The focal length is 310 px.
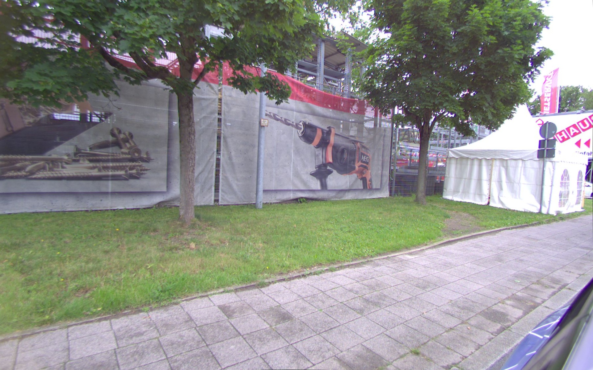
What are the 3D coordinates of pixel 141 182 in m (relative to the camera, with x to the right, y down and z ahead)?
(-3.75, 0.01, 7.61)

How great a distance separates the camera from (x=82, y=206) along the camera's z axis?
6.92m

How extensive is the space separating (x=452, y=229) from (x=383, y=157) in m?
6.15

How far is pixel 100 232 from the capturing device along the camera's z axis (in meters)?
5.03

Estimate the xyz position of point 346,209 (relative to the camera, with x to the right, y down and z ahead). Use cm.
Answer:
(161, 81, 905)

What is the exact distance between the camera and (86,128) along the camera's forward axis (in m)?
6.86

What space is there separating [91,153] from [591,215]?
16982mm

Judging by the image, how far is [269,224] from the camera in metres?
6.70

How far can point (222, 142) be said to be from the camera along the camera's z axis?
8781 mm

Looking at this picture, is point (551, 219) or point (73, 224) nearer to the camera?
point (73, 224)

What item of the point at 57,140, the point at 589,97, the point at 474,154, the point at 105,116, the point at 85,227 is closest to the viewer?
the point at 85,227

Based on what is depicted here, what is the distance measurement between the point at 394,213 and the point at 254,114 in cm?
501

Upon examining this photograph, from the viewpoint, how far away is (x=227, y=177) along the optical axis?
8.96 metres

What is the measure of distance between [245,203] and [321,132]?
147 inches

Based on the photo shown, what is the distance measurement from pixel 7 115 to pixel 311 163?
787 centimetres

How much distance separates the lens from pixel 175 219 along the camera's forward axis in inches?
248

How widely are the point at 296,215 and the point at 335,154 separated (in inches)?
170

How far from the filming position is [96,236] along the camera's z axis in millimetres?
4871

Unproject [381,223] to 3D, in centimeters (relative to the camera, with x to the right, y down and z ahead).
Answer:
(214, 97, 740)

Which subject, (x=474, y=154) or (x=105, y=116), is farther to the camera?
(x=474, y=154)

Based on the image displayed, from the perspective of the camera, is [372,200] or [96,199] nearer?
[96,199]

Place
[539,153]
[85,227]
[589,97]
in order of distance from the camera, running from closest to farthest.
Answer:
[85,227]
[539,153]
[589,97]

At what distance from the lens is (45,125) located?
21.0ft
